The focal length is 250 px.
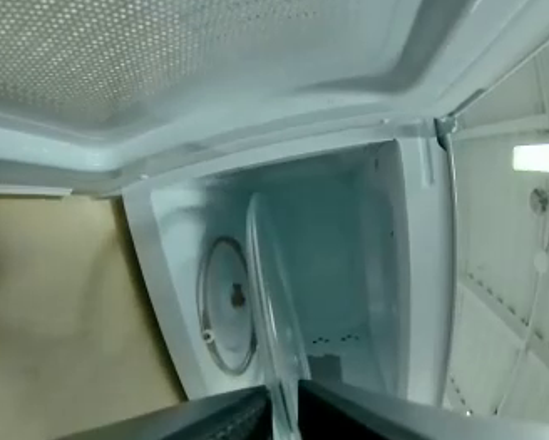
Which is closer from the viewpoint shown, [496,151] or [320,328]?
[320,328]

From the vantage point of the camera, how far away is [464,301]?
3019mm

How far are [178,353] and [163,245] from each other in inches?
3.92

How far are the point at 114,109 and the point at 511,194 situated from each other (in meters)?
3.17

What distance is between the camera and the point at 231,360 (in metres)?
0.27

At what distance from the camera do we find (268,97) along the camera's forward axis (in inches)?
4.49

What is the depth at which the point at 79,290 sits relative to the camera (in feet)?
0.50

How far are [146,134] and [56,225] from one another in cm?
9.5

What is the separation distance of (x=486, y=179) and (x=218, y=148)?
3439 mm

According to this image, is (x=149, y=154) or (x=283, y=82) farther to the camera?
(x=149, y=154)

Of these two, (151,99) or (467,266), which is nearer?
(151,99)

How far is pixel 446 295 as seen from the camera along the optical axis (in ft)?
0.51

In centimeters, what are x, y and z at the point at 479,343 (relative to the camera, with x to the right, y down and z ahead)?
(277.0, 157.1, 254.8)

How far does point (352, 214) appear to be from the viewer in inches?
16.42

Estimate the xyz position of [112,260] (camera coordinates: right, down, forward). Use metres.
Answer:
(-0.134, 0.030, 0.189)

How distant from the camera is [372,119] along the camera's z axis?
0.14 metres

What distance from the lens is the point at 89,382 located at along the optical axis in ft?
0.44

